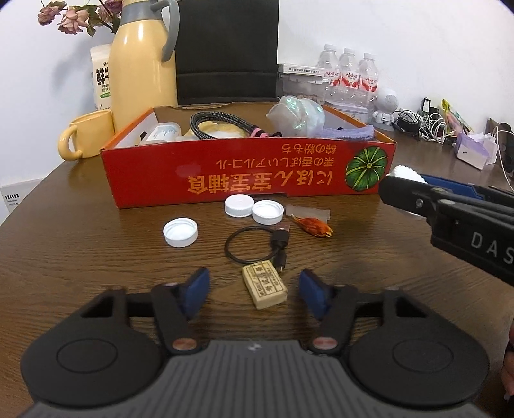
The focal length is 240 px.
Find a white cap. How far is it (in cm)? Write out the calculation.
Pixel: (238, 205)
Endpoints: (224, 205), (252, 205)
Size in pixels = 252 - 224 = 28 px
Physical size ~ 2.7 cm
Distance from the camera = focal length * physical size / size in pixels = 240 * 2.7 / 28 = 23.1 cm
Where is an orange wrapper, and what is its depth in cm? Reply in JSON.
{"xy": [311, 225], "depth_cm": 21.0}
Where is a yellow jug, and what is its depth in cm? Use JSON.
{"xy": [141, 58], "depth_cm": 32.0}
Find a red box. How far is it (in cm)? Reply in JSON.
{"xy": [206, 170], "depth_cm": 22.5}
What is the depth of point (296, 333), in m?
0.135
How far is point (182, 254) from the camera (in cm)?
18.7
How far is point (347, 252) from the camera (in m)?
0.195
